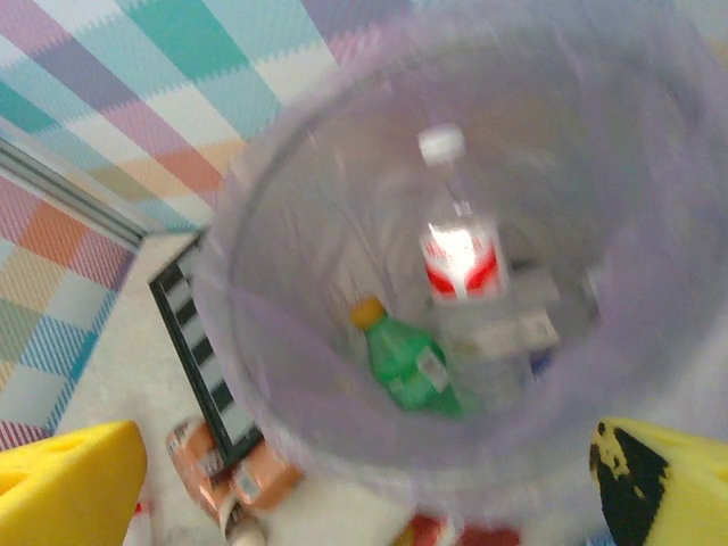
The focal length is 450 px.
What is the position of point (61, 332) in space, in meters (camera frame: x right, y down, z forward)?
(-0.524, 0.103, 0.782)

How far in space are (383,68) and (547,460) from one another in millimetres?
247

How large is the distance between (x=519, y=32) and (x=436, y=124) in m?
0.084

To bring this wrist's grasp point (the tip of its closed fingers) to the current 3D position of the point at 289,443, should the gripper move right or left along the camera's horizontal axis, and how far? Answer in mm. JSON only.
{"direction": "left", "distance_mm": 33}

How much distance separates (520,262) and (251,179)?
295 mm

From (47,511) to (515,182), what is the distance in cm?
35.8

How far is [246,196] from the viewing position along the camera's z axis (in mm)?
295

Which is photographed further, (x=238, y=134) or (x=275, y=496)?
(x=238, y=134)

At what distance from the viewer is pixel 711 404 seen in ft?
0.522

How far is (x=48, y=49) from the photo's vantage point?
19.12 inches

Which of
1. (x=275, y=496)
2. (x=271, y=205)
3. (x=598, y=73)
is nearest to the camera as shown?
(x=598, y=73)

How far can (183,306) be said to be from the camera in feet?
2.130

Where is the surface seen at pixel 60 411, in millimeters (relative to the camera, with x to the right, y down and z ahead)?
(-524, 241, 779)

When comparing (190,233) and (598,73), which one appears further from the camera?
(190,233)

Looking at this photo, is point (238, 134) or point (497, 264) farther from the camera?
point (238, 134)

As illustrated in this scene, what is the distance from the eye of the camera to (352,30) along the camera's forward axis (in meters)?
0.383

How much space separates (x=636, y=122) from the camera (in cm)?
21.4

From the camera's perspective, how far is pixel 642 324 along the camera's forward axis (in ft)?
0.594

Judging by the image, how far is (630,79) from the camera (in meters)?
0.210

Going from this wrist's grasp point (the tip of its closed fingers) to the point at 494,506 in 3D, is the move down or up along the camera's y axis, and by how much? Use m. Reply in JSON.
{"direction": "down", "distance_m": 0.049}

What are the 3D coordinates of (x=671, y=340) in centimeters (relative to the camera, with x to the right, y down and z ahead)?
(11.4, 2.4, 16.1)

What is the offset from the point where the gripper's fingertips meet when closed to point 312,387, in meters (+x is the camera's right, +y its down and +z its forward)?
(-0.028, 0.030, 0.166)

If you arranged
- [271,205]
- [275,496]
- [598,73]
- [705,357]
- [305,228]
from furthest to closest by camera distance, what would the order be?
1. [275,496]
2. [305,228]
3. [271,205]
4. [598,73]
5. [705,357]

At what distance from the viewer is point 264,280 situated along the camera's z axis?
0.298 meters

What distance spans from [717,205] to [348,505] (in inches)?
16.60

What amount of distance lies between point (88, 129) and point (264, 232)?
0.465 m

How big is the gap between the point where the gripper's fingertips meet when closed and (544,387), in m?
0.114
